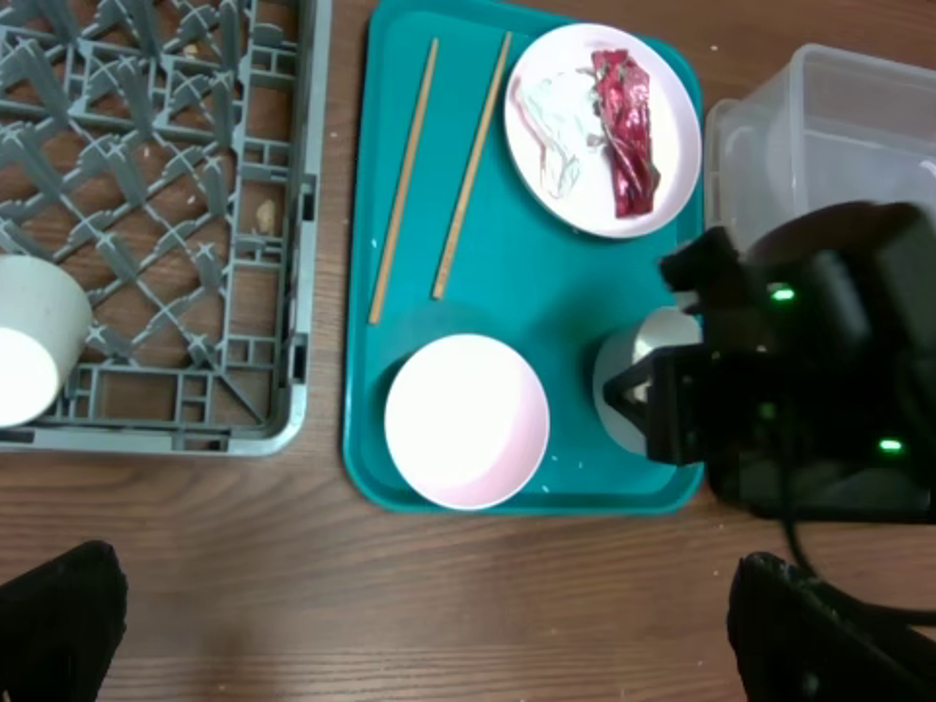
1. In which direction, right or left, would the cup travel across the frame if it were taken away from the middle?
Left
2. Which side of the cup do I put my fingers on to slide it closer to the gripper, right or left, in the camera view?
Left
